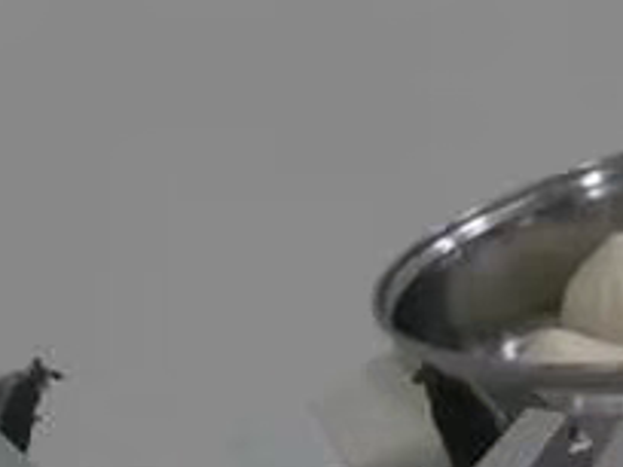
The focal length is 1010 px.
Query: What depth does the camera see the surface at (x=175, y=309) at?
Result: The surface at (x=175, y=309) sits about 70.2 cm away.
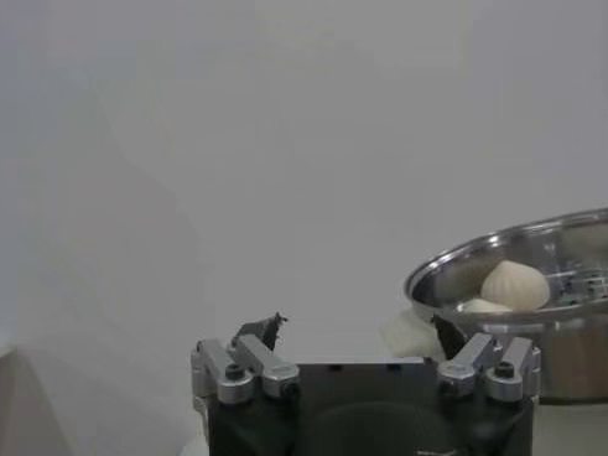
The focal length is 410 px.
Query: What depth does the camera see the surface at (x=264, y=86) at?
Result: The surface at (x=264, y=86) sits about 65.6 cm away.
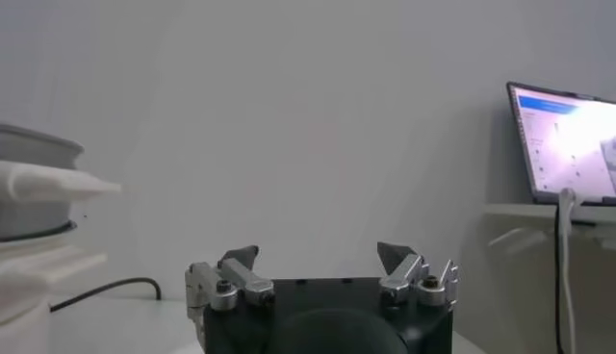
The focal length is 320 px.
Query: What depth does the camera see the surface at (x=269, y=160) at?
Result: The surface at (x=269, y=160) sits about 56.3 cm away.
